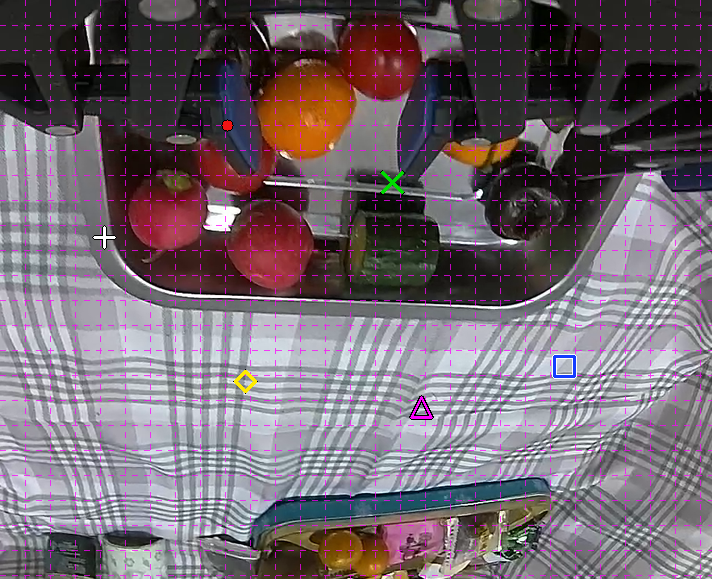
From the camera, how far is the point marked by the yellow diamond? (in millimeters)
332 millimeters, roughly.
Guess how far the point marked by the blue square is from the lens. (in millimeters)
About 382 millimeters.
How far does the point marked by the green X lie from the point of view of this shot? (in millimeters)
About 275 millimeters.
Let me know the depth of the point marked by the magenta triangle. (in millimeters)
384 millimeters or so.
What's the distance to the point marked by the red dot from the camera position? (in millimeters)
I'd say 102 millimeters.
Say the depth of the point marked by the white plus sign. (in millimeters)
The point marked by the white plus sign sits about 232 millimeters away.
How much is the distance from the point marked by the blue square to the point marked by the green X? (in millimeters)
roughly 203 millimeters
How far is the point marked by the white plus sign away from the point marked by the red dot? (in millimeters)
roughly 158 millimeters
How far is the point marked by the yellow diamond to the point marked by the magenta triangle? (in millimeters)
It comes to 128 millimeters.
